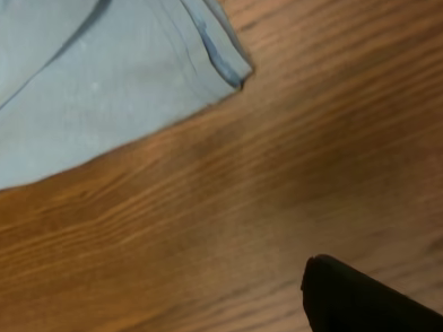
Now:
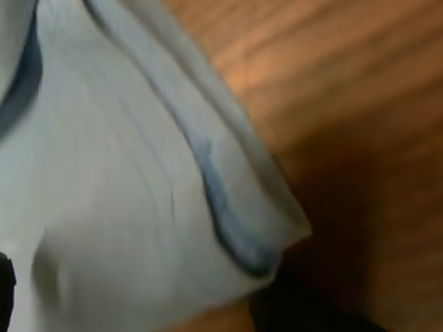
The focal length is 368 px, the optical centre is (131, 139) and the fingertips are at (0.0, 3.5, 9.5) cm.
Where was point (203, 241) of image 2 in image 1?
[205, 66]
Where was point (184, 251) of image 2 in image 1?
[196, 72]
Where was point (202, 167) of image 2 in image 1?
[201, 34]
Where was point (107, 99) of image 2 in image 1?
[151, 2]
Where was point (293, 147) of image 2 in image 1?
[245, 27]
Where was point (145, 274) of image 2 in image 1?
[176, 85]
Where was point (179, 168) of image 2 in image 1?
[189, 35]
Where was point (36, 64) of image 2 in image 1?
out of view
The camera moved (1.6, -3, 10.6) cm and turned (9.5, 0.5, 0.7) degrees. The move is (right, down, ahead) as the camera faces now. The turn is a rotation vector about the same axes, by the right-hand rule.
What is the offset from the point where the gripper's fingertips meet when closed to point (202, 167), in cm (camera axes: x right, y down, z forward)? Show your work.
Match in image 1: (201, 34)
Lens distortion: small
Corrected for the turn = (201, 34) rotated by (-9.5, -0.5, -0.7) degrees = (195, 97)
Disparity in y = 97 - 167 = -70 px
Pixels from centre = 97 - 139 = -42 px
Depth = (focal length * move down - pixels from centre * move ahead) / disparity = (368 * (-3) - (-42) * 10.6) / (-70) = (-1104 - (-445.2)) / (-70) = -658.8 / (-70) = 9.4 cm
Right of the camera = (x - centre x) * depth / focal length = (202 - 131) * 9.4 / 368 = 1.8 cm
Down from the camera = (y - centre y) * depth / focal length = (167 - 139) * 9.4 / 368 = 0.7 cm
From the fingertips = (right, down, depth) - fingertips = (1.8, 0.7, 9.4) - (0.0, 3.5, 9.5) = (1.8, -2.8, -0.1) cm
Is that point where the fingertips would close? no
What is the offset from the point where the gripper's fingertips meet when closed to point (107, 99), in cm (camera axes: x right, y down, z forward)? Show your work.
Match in image 1: (151, 2)
Lens distortion: small
Corrected for the turn = (151, 2) rotated by (-9.5, -0.5, -0.7) degrees = (146, 68)
Disparity in x = 146 - 107 = 39 px
Pixels from centre = 146 - 131 = 15 px
Depth = (focal length * move right - pixels from centre * move ahead) / disparity = (368 * 1.6 - 15 * 10.6) / 39 = (588.8 - 159) / 39 = 429.8 / 39 = 11.0 cm
Right of the camera = (x - centre x) * depth / focal length = (107 - 131) * 11.0 / 368 = -0.7 cm
Down from the camera = (y - centre y) * depth / focal length = (99 - 139) * 11.0 / 368 = -1.2 cm
From the fingertips = (right, down, depth) - fingertips = (-0.7, -1.2, 11.0) - (0.0, 3.5, 9.5) = (-0.7, -4.7, 1.5) cm
Is that point where the fingertips would close? no
